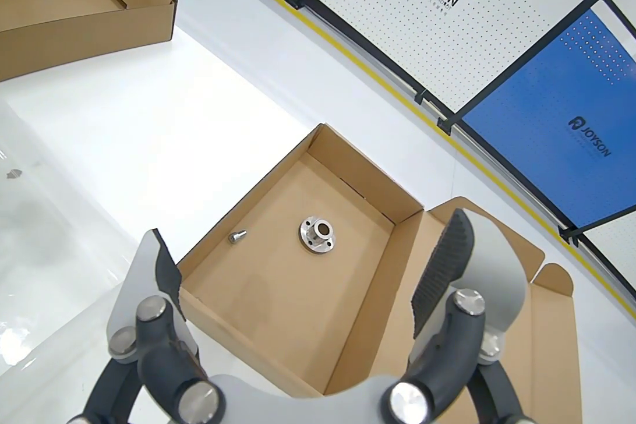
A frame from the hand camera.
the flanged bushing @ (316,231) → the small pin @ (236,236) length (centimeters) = 10.1
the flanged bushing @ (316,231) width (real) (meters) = 0.046
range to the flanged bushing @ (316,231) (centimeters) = 37.2
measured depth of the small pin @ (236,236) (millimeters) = 335
